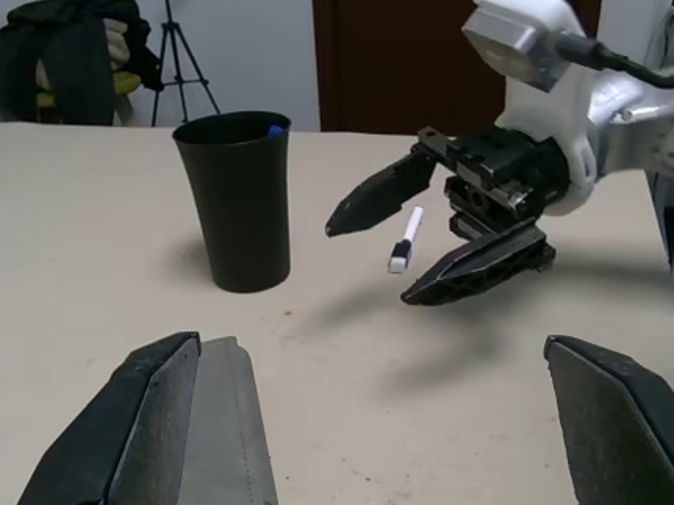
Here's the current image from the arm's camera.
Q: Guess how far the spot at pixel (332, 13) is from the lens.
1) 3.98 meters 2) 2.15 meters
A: 2)
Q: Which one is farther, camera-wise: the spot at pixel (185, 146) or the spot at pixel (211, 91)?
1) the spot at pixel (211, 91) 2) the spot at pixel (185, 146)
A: 1)
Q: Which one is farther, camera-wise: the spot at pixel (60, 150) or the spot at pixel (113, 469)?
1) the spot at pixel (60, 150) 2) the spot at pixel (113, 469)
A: 1)
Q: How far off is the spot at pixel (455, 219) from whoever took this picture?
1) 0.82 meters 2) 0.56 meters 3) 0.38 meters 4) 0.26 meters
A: 3)
